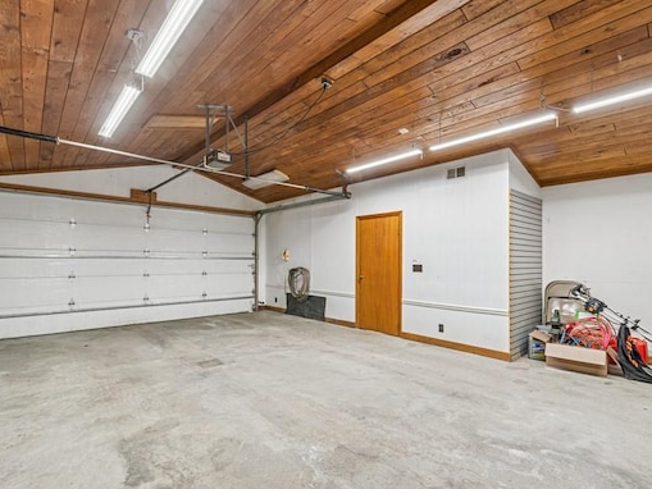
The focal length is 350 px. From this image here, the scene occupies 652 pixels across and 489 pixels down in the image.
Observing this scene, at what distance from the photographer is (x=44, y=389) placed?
3.33 m

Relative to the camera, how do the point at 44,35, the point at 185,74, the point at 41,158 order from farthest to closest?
the point at 41,158, the point at 185,74, the point at 44,35

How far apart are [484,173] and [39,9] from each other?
5.24m

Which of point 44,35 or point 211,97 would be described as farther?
point 211,97

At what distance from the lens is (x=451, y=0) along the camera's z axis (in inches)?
98.7

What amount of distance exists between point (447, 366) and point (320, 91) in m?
3.69

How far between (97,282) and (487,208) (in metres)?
7.11

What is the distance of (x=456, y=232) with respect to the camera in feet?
18.6

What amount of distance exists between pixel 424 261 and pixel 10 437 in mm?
5548

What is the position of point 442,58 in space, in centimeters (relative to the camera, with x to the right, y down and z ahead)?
(99, -161, 318)

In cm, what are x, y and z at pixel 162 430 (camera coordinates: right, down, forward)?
(-131, 148, 263)

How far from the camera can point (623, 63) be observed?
3.22m

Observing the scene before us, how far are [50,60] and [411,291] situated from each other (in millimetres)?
5566

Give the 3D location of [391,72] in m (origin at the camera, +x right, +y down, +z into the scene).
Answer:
(0.60, -1.62, 3.41)

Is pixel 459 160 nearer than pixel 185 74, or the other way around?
pixel 185 74

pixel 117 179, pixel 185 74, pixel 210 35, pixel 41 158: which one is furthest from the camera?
pixel 117 179

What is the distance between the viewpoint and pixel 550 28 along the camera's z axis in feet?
9.25

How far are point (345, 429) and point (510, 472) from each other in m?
1.13

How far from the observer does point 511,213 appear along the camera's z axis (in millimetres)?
5175

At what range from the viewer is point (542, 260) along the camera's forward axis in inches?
235

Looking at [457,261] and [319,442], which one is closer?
[319,442]

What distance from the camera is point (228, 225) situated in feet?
29.0

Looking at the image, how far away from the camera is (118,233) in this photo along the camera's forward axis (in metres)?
6.91
